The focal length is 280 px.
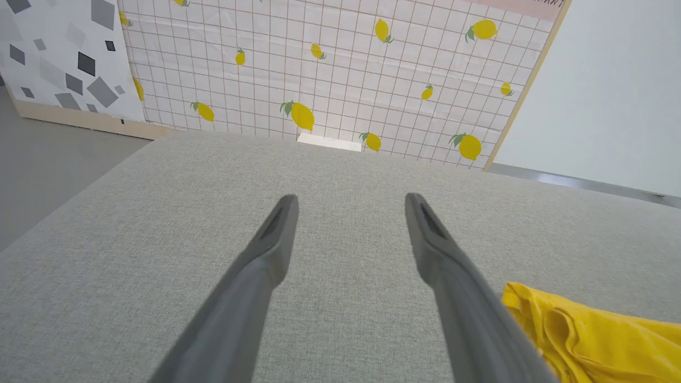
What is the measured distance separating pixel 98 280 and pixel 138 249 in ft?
0.115

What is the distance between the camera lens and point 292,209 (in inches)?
3.87

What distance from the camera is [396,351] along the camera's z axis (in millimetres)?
191

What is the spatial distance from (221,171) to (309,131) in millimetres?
627

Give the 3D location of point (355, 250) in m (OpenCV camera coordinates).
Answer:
(0.014, 0.055, 0.256)

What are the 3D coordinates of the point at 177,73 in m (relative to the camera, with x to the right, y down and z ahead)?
(-0.521, -0.379, 0.847)

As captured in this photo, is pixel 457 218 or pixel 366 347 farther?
pixel 457 218

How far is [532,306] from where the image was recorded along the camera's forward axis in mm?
206

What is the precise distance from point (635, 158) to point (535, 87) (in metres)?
0.607

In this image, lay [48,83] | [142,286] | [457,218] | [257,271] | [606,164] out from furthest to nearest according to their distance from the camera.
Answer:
[606,164] > [48,83] > [457,218] > [142,286] > [257,271]

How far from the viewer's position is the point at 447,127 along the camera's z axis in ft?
2.917

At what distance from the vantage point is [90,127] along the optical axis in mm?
999

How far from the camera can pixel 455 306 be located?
66 mm

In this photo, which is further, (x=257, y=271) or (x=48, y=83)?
(x=48, y=83)

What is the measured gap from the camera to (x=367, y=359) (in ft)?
0.608

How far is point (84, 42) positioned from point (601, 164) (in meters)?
1.992

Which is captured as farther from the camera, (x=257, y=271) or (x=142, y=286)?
(x=142, y=286)

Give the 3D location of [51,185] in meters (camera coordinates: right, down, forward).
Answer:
(-0.862, -0.016, 0.774)

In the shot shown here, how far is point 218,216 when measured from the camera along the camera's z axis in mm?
272

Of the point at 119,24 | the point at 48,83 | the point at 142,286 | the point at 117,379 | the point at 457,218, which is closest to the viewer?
the point at 117,379

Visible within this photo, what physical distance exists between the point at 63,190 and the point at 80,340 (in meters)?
0.885

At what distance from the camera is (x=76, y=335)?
0.174 m

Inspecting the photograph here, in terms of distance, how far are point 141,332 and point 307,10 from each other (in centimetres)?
80.4
